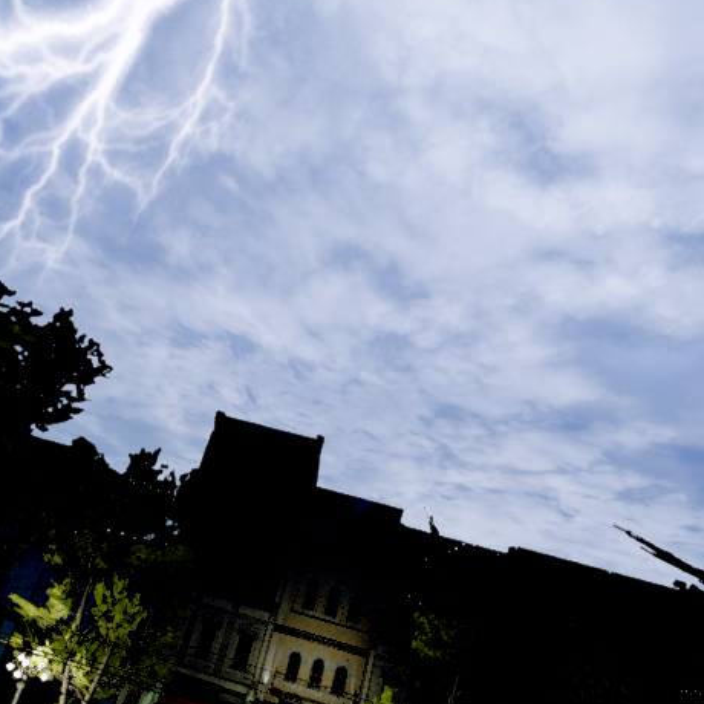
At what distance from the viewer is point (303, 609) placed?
1972 centimetres

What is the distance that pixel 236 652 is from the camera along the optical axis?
18756 millimetres

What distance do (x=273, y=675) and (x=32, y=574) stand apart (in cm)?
1110

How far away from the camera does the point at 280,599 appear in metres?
19.7

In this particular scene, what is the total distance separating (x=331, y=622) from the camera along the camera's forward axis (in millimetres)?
18527

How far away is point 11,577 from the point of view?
62.4 feet

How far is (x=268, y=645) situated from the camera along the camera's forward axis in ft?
61.8

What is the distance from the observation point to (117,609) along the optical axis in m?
15.2

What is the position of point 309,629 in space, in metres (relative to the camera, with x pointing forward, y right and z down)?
(19.48, -1.87, 12.00)

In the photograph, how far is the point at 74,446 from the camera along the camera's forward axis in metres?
21.0

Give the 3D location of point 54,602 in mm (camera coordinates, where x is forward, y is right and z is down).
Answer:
(14136, -9584, 8177)

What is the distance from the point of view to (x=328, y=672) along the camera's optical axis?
18.8m

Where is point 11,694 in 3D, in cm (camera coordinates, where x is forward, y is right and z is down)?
(1781, -1422, 1442)

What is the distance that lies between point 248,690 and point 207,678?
5.69ft

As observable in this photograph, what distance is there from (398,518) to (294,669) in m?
7.68
